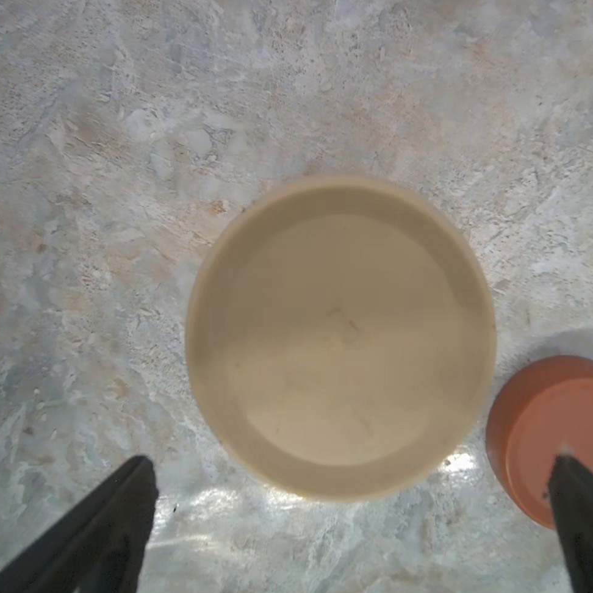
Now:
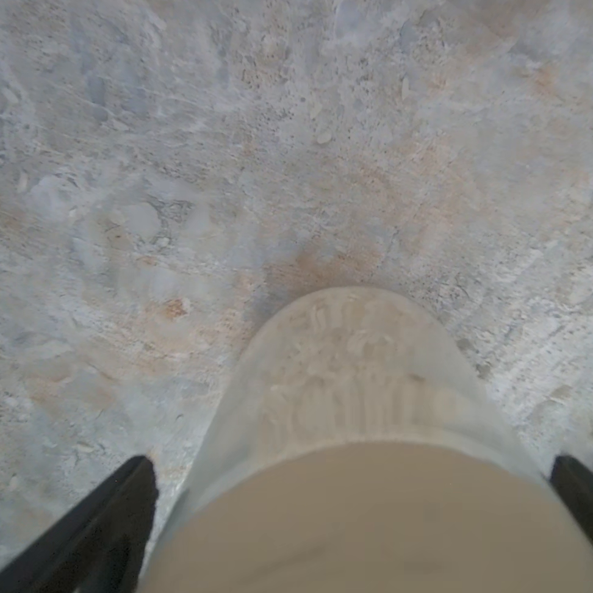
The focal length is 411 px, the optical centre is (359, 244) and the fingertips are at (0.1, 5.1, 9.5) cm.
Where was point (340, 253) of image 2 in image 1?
[335, 170]
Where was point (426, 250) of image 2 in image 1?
[397, 170]
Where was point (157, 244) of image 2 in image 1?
[207, 159]
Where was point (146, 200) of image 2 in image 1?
[203, 128]
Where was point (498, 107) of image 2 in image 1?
[447, 68]
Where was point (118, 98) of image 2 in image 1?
[188, 58]
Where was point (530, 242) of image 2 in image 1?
[473, 166]
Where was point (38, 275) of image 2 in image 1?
[124, 179]
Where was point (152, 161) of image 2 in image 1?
[208, 101]
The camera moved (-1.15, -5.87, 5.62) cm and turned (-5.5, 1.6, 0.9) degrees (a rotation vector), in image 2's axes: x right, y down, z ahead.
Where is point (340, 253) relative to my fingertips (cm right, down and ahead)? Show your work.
In image 1: (335, 170)
Lens distortion: small
Corrected for the turn = (335, 170) rotated by (5.5, -1.6, -0.9) degrees = (321, 129)
Disparity in y = 129 − 253 = -124 px
Pixels from centre = 129 − 244 = -115 px
Depth = (focal length × move down − pixels from centre × move ahead) / disparity = (411 × (-5.87) − (-115) × 5.62) / (-124) = (-2412.57 − (-646.3)) / (-124) = -1766.27 / (-124) = 14.2 cm
Right of the camera = (x − centre x) × depth / focal length = (340 − 359) × 14.2 / 411 = -0.7 cm
Down from the camera = (y − centre y) × depth / focal length = (253 − 244) × 14.2 / 411 = 0.3 cm
From the fingertips = (right, down, depth) − fingertips = (-0.7, 0.3, 14.2) − (0.1, 5.1, 9.5) = (-0.8, -4.8, 4.7) cm
Is that point where the fingertips would close? no
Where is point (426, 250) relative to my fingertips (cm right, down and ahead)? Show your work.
In image 1: (397, 170)
Lens distortion: small
Corrected for the turn = (397, 170) rotated by (5.5, -1.6, -0.9) degrees = (385, 128)
Disparity in y = 128 − 250 = -122 px
Pixels from centre = 128 − 244 = -116 px
Depth = (focal length × move down − pixels from centre × move ahead) / disparity = (411 × (-5.87) − (-116) × 5.62) / (-122) = (-2412.57 − (-651.92)) / (-122) = -1760.65 / (-122) = 14.4 cm
Right of the camera = (x − centre x) × depth / focal length = (426 − 359) × 14.4 / 411 = 2.3 cm
Down from the camera = (y − centre y) × depth / focal length = (250 − 244) × 14.4 / 411 = 0.2 cm
From the fingertips = (right, down, depth) − fingertips = (2.3, 0.2, 14.4) − (0.1, 5.1, 9.5) = (2.2, -4.9, 4.9) cm
Is that point where the fingertips would close? no
